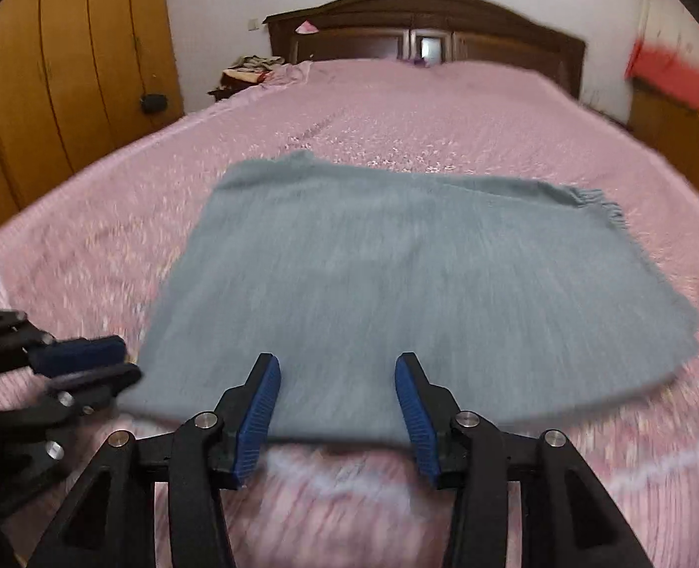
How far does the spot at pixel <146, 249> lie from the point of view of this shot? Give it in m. 0.244
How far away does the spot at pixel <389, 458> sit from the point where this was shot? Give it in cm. 10.5
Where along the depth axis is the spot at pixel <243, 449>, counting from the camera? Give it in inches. 2.8
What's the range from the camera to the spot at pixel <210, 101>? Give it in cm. 200.0
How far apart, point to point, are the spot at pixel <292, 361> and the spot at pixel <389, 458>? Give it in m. 0.060
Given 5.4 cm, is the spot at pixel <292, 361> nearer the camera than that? no
